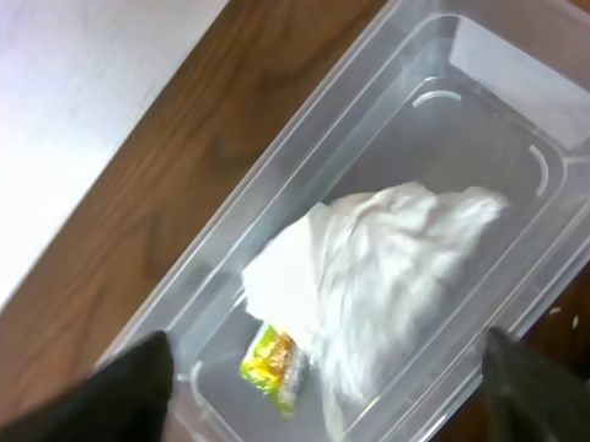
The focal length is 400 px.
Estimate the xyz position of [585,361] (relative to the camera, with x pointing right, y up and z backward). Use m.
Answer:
(0.175, -0.085, -0.228)

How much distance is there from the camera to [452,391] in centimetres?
24.7

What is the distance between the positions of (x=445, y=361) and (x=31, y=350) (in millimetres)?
340

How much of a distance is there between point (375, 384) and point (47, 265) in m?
0.292

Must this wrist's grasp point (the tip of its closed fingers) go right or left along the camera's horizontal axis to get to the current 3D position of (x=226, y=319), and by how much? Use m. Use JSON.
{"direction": "left", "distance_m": 0.055}

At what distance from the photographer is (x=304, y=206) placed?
28.8 cm

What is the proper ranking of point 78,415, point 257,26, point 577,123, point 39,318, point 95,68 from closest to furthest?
point 78,415
point 577,123
point 95,68
point 257,26
point 39,318

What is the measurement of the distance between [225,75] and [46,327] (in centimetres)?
26.2

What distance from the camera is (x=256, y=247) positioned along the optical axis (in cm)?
29.2

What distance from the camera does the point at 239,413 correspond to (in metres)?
0.288

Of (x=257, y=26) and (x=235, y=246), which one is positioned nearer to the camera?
(x=235, y=246)

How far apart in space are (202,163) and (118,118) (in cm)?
7.5

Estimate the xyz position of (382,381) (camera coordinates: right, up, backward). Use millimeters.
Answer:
(58, -106, -260)

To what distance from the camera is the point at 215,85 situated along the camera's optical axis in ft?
1.057

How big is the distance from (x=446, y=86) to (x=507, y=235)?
10.5cm

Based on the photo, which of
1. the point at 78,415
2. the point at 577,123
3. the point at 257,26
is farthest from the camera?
the point at 257,26

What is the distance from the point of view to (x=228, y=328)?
11.66 inches

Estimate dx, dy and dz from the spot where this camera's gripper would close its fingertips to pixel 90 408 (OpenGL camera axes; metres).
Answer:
(-0.039, 0.004, 0.028)

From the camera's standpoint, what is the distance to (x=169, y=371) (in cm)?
9.7

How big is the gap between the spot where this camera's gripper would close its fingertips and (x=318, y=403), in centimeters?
20.0

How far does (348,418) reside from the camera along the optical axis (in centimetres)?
26.4

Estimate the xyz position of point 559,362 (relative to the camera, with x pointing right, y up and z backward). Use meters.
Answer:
(0.162, -0.087, -0.232)

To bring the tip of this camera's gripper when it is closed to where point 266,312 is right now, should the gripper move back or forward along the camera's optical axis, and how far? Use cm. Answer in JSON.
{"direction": "forward", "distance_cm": 14.4}

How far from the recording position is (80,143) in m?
0.311

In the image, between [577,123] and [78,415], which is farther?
[577,123]

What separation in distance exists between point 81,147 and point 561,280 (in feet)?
1.146

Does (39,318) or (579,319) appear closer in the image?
(579,319)
